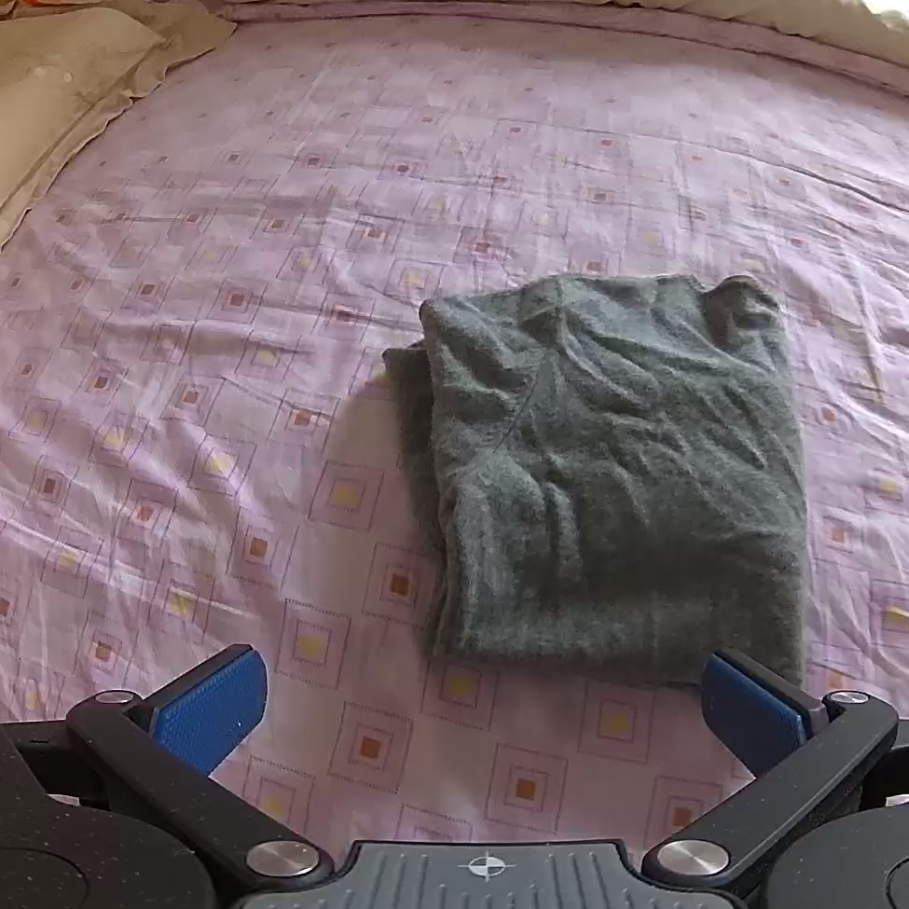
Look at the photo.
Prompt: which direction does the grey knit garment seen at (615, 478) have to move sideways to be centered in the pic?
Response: left

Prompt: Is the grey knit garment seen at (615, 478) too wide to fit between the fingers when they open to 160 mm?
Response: yes

